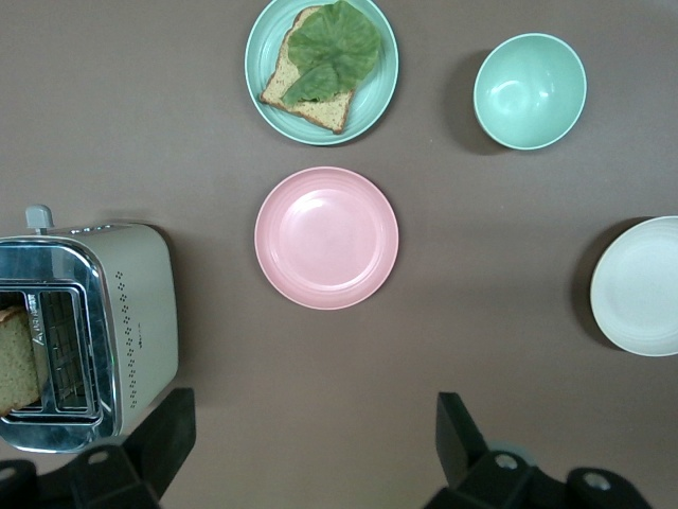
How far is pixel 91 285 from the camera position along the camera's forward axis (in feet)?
1.417

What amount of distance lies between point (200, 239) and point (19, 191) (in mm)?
272

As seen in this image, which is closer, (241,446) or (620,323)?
(620,323)

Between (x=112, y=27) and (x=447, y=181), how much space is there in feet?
1.637

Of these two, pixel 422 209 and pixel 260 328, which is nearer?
pixel 422 209

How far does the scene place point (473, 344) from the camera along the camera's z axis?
60.4 centimetres

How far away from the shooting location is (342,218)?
58.1 centimetres

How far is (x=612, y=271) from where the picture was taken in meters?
0.561

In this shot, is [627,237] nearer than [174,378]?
Yes

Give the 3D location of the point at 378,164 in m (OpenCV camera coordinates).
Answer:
(0.050, -0.130, 0.567)

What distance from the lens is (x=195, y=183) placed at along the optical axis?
1.906ft

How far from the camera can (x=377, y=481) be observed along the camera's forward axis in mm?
650

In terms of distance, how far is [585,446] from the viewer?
62.4 cm

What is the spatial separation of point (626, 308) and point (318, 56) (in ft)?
1.774

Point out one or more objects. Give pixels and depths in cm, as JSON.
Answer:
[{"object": "pink plate", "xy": [325, 237], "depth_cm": 58.7}]

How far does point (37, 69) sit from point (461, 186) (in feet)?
1.985

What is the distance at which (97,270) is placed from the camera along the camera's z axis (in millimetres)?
433

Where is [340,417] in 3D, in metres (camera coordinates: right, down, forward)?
(-0.003, 0.245, 0.634)
